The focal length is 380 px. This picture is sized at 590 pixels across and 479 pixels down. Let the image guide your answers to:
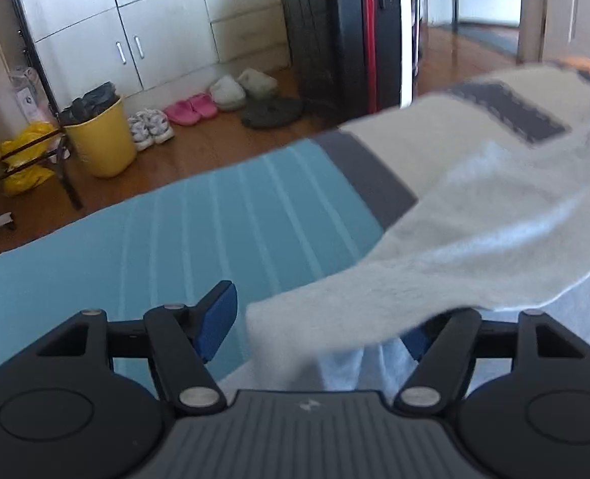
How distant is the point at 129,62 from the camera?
1.266m

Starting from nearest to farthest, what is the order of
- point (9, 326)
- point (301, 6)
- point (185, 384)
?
point (185, 384), point (9, 326), point (301, 6)

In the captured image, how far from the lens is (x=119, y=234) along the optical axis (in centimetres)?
27.5

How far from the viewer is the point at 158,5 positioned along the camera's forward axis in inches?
46.90

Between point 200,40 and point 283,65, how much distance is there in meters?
0.414

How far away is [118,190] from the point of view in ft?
3.713

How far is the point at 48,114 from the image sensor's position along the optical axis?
46.61 inches

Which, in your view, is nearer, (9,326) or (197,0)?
(9,326)

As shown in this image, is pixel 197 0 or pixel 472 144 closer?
pixel 472 144

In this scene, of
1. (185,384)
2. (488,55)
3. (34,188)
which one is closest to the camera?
(185,384)

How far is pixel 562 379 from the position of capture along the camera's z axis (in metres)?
0.058

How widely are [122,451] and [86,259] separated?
25.1cm

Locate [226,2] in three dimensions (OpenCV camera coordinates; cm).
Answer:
(-29.3, -97.4, 132.1)

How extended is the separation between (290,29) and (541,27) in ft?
3.723

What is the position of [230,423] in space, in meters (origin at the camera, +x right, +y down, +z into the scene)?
(-0.011, 0.031, 0.058)

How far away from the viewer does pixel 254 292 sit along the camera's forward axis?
217 mm

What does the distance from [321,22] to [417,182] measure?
2.509ft

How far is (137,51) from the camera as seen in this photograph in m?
1.255

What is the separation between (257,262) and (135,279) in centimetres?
8.6

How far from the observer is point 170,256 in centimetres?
24.9

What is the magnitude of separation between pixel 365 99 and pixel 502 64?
1.237 m

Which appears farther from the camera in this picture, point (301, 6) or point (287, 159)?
point (301, 6)

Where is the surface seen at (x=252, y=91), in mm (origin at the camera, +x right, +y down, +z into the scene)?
(-168, -574, 1387)
